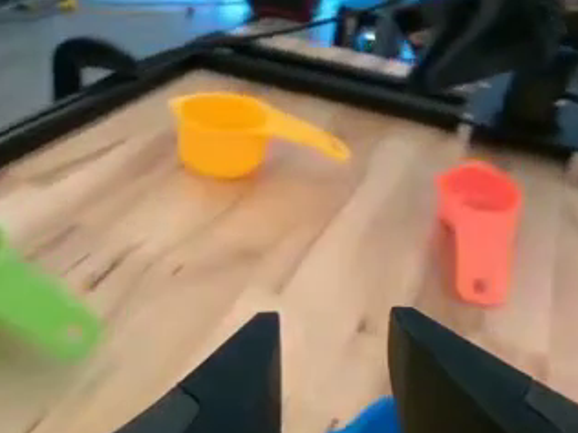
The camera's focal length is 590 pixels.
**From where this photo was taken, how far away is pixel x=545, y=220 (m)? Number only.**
0.477

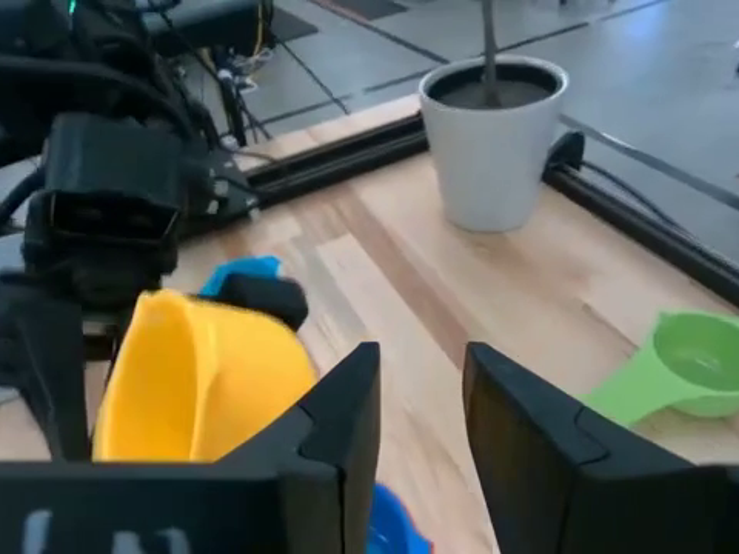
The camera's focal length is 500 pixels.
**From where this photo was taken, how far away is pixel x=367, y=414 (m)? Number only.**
0.078

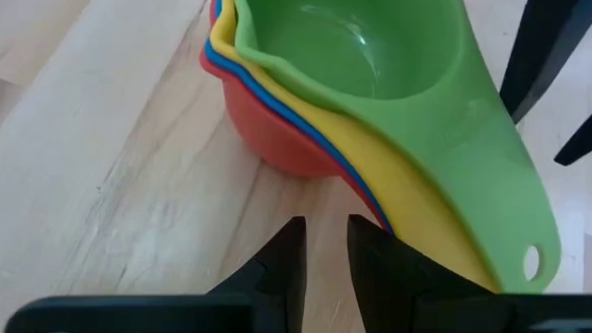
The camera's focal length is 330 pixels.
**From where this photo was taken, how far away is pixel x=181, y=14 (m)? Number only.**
0.159

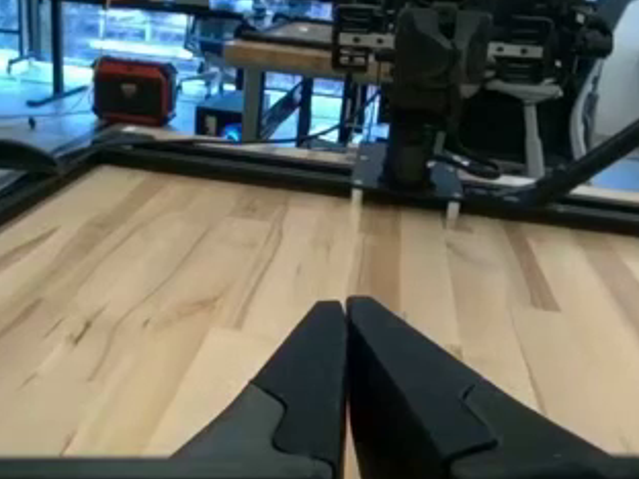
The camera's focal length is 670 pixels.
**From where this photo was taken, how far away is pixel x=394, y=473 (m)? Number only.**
0.078

